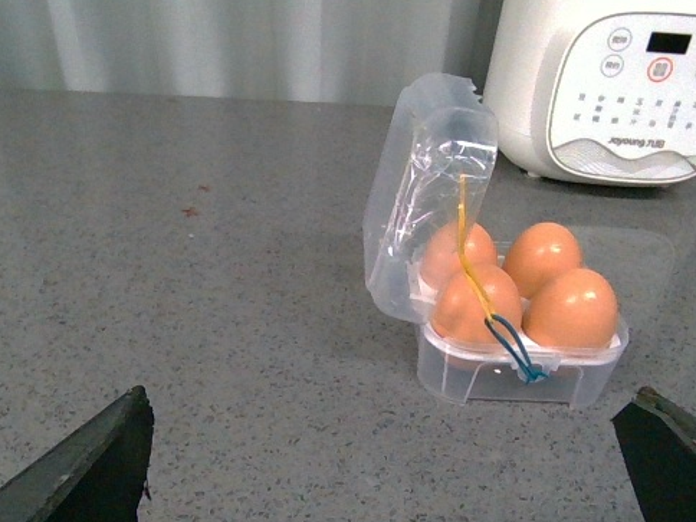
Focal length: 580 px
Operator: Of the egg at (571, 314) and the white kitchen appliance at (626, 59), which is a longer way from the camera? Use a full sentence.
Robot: In terms of distance to the camera, between the egg at (571, 314) and the white kitchen appliance at (626, 59) the larger belongs to the white kitchen appliance.
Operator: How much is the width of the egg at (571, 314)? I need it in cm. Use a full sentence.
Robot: The egg at (571, 314) is roughly 4.0 centimetres across.
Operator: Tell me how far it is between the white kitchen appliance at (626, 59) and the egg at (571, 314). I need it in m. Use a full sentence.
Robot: The distance separating the white kitchen appliance at (626, 59) and the egg at (571, 314) is roughly 0.292 metres.
